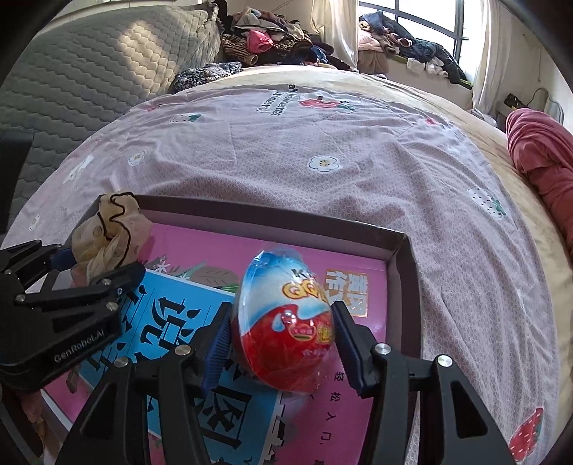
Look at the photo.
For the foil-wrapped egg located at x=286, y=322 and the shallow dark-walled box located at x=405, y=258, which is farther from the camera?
shallow dark-walled box
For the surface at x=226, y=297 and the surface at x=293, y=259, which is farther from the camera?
surface at x=226, y=297
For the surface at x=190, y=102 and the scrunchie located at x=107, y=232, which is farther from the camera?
surface at x=190, y=102
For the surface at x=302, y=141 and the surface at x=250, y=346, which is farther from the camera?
surface at x=302, y=141
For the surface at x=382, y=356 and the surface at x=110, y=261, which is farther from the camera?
surface at x=110, y=261
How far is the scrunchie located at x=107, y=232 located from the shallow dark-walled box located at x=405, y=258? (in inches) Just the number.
8.5
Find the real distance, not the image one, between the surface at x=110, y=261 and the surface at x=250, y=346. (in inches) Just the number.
4.9
